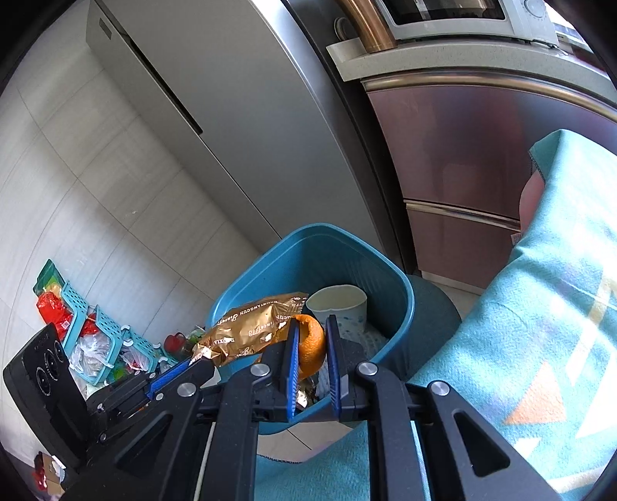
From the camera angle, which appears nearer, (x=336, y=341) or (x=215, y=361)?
(x=336, y=341)

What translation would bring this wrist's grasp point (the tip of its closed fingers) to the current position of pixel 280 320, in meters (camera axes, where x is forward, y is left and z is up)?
(0.043, 0.023, -0.003)

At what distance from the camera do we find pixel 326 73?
0.35m

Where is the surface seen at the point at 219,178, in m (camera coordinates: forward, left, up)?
(0.864, 0.365, 0.360)

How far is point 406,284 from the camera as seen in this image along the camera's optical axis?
0.579ft

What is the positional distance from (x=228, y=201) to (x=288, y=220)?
0.38 m

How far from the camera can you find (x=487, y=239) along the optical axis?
1.525ft

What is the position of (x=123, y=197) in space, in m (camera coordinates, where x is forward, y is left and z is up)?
(0.828, 0.886, 0.330)

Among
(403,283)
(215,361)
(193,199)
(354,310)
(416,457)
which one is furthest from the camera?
(193,199)

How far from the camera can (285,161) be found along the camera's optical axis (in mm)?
554

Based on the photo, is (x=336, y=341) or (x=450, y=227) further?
(x=450, y=227)

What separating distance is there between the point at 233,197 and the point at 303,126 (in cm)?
61.2

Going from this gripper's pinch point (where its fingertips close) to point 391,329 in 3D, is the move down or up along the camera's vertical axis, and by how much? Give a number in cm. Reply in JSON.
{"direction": "down", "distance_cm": 4.7}

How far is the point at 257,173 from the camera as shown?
683mm

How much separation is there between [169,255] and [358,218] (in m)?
0.99

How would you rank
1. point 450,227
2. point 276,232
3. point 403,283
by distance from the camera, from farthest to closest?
point 276,232, point 450,227, point 403,283

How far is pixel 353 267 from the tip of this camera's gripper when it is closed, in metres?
0.16

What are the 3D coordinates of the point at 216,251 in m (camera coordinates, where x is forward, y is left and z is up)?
(1.279, 0.537, 0.089)

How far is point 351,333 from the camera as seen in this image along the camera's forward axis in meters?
0.33

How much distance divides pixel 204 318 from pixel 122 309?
51.8 cm

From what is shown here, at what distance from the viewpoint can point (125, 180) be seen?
812 mm

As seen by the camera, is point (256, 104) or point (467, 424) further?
point (256, 104)

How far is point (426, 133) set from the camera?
0.37 m

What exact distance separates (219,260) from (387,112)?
3.890ft

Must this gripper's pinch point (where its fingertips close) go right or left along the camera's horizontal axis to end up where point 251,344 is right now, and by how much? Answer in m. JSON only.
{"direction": "left", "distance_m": 0.044}

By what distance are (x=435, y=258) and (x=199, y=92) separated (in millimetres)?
839

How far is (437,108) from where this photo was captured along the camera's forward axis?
0.31 m
